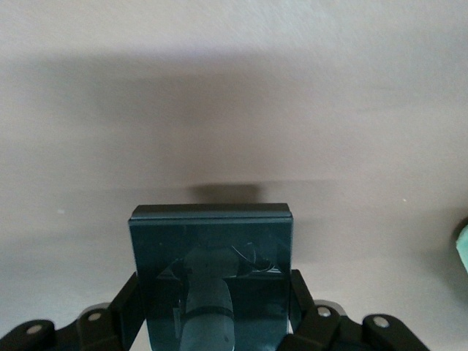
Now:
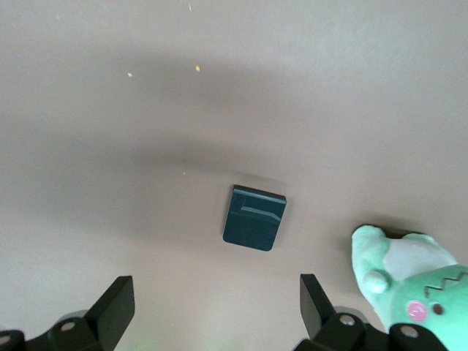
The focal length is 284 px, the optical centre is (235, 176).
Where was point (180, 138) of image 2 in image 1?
[7, 135]
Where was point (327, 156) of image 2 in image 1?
[367, 82]
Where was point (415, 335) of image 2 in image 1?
on the gripper
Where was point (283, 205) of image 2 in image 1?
[288, 223]
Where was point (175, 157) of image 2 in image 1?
[17, 183]
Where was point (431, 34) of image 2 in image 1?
out of view
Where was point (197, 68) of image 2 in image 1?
out of view
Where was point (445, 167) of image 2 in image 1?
out of view
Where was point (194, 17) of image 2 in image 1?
out of view
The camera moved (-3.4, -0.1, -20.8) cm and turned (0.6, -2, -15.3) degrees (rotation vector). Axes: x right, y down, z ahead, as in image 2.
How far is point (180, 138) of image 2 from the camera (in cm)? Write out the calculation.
In image 1: (7, 135)
Lens distortion: small
With the camera's turn undone = (7, 135) rotated by (-0.6, 2, 15.3) degrees = (41, 83)
Shift in x = 41 - 180 = -139 px
Pixels from centre = 41 - 235 = -194 px
Depth = (focal length * move right - pixels from centre * move ahead) / shift = (284 * (-3.4) - (-194) * (-20.8)) / (-139) = (-965.6 - 4035.2) / (-139) = -5000.8 / (-139) = 36.0 cm
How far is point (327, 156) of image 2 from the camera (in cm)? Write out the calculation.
In image 1: (367, 82)
Lens distortion: small
With the camera's turn undone = (367, 82) rotated by (-0.6, 2, 15.3) degrees = (399, 124)
Shift in x = 399 - 327 = 72 px
Pixels from centre = 399 - 235 = 164 px
Depth = (focal length * move right - pixels from centre * move ahead) / shift = (284 * (-3.4) - 164 * (-20.8)) / 72 = (-965.6 - (-3411.2)) / 72 = 2445.6 / 72 = 34.0 cm
